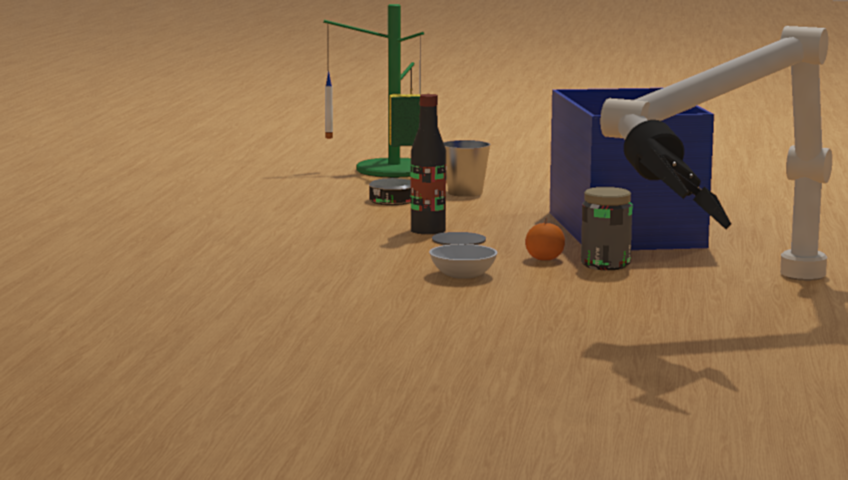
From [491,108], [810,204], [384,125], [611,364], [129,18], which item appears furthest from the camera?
[129,18]

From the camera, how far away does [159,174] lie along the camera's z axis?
11.046 ft

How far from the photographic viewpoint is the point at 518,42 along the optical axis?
5578mm

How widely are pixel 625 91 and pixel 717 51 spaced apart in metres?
2.449

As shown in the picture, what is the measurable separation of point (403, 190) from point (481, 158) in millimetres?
169

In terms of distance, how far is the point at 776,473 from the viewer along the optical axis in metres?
1.791

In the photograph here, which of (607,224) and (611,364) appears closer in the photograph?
(611,364)

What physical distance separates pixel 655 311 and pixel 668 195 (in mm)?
391

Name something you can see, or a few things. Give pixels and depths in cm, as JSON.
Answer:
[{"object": "jar", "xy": [606, 229], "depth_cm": 261.1}, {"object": "bottle", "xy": [428, 172], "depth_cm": 284.1}]

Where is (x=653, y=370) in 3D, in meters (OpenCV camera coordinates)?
(0.287, 0.163, 2.137)

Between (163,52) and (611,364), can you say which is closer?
(611,364)

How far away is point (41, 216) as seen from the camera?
2990 millimetres

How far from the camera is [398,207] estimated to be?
307.5 centimetres

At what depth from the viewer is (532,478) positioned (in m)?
1.775

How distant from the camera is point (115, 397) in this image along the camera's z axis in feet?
6.645

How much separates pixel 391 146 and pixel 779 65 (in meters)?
1.119

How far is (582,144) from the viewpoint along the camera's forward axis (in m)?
2.771

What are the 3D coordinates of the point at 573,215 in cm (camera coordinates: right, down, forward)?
(24.9, -4.1, 285.0)
